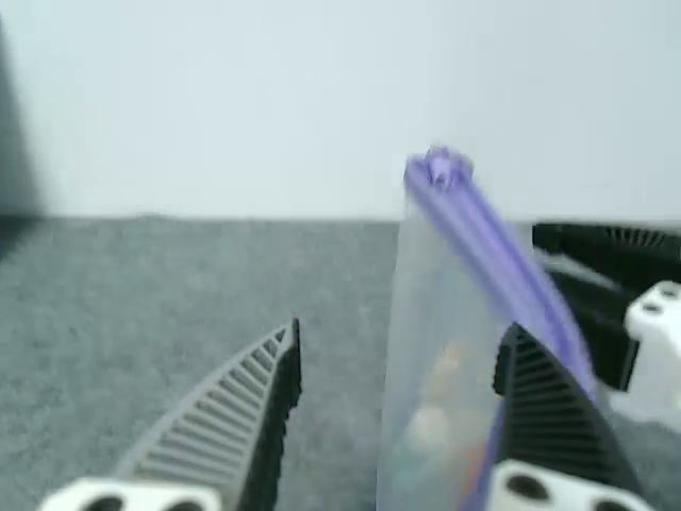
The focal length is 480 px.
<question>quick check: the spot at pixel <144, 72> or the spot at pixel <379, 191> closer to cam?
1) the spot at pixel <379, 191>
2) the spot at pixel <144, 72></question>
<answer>2</answer>
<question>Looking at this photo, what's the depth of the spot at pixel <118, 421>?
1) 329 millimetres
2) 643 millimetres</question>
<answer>1</answer>
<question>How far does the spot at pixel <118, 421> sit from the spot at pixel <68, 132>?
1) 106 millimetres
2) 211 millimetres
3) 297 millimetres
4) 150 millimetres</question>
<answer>3</answer>
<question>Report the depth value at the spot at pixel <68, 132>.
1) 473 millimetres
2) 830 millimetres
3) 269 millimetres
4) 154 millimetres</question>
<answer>1</answer>
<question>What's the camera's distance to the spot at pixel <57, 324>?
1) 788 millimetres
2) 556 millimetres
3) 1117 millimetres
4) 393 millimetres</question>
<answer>4</answer>
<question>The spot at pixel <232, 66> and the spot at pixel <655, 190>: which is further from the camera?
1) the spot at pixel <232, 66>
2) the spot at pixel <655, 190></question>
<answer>2</answer>
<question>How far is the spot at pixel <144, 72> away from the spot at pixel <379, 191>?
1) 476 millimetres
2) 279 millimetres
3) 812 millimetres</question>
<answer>2</answer>
